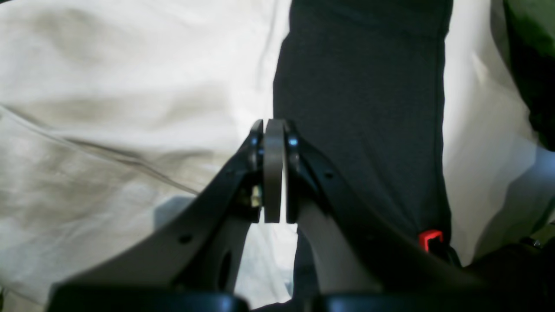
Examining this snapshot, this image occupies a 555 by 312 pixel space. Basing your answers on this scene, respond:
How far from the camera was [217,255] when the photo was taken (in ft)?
0.206

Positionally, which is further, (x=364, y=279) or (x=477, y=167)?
(x=477, y=167)

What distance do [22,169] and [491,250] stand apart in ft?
1.491

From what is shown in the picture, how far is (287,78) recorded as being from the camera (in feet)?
0.613

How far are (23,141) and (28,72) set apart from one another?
3.7 cm

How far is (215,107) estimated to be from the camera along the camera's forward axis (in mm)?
160

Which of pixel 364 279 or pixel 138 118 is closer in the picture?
pixel 364 279

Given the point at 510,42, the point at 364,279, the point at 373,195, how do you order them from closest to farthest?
1. the point at 364,279
2. the point at 373,195
3. the point at 510,42

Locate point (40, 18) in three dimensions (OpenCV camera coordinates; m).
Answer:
(-0.126, -0.073, 0.123)

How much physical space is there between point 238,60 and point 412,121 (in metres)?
0.186

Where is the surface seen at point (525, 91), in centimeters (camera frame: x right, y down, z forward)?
(33.9, -8.9, 32.0)

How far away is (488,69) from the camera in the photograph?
0.973 ft

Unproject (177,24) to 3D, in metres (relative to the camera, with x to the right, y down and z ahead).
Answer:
(-0.064, -0.084, 0.150)

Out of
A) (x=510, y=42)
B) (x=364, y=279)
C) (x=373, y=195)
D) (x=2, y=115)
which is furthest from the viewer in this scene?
(x=510, y=42)

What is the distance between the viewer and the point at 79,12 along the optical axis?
13.0 cm

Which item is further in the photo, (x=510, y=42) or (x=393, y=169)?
(x=510, y=42)

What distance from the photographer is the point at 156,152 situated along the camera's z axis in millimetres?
144

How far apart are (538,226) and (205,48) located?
0.502 m

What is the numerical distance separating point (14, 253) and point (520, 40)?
1.733 ft

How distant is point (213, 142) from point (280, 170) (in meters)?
0.085

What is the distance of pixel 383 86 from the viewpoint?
22.7 centimetres

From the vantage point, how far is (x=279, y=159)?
8.8 centimetres

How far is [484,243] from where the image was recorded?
295 millimetres
